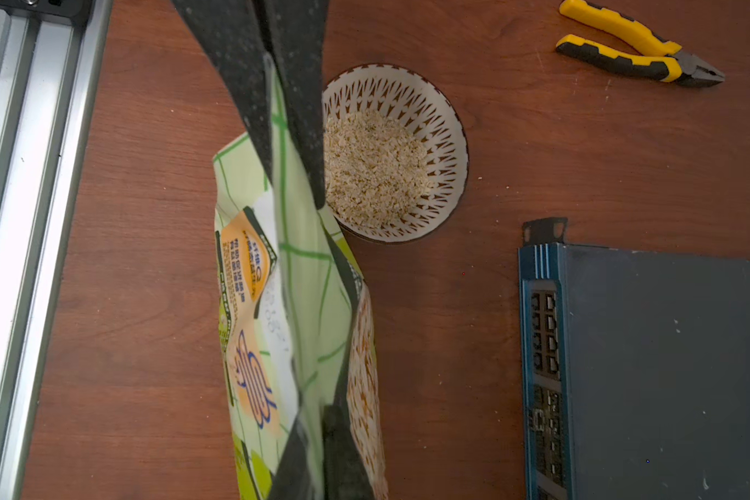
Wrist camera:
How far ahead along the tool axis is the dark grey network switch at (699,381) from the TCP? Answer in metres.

0.138 metres

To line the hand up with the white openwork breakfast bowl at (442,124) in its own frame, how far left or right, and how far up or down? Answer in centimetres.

8.3 centimetres right, 2.7 centimetres up

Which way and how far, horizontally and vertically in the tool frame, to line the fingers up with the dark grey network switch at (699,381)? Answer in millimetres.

282 millimetres right, 138 millimetres down

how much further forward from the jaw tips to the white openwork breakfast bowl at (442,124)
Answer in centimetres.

20.3 centimetres

